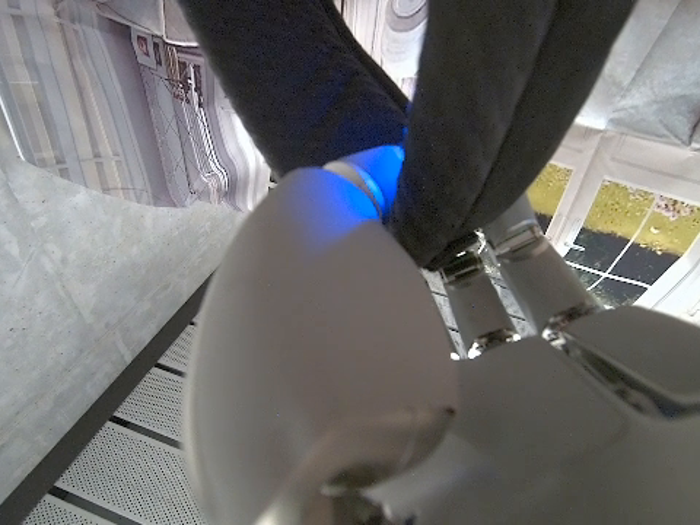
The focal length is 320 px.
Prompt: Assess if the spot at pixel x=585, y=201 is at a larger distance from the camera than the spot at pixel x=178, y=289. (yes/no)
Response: no

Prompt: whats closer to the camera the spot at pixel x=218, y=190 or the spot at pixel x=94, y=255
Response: the spot at pixel x=218, y=190

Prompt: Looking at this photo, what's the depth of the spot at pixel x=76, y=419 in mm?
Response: 1001 millimeters

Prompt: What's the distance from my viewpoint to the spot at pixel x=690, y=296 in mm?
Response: 506 millimeters

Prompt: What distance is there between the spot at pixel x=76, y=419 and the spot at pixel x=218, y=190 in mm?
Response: 874 millimeters

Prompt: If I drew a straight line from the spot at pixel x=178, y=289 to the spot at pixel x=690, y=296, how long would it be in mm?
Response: 1506 millimeters

